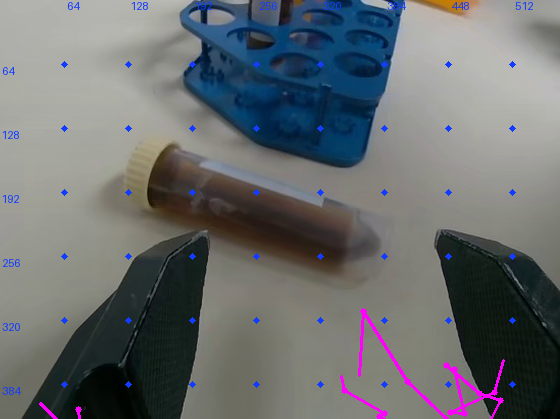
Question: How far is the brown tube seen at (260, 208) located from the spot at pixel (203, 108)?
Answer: 0.11 m

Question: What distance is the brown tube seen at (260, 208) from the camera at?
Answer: 0.17 m

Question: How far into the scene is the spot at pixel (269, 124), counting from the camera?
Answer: 0.23 m

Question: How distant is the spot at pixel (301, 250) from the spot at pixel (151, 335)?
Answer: 0.12 m

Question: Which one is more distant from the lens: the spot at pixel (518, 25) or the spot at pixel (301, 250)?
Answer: the spot at pixel (518, 25)

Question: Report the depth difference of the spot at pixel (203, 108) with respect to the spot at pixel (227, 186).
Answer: 0.08 m

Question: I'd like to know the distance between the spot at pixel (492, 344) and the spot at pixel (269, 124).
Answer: 0.18 m

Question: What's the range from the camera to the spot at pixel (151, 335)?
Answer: 0.07 m

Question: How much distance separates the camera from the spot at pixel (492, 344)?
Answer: 0.07 m

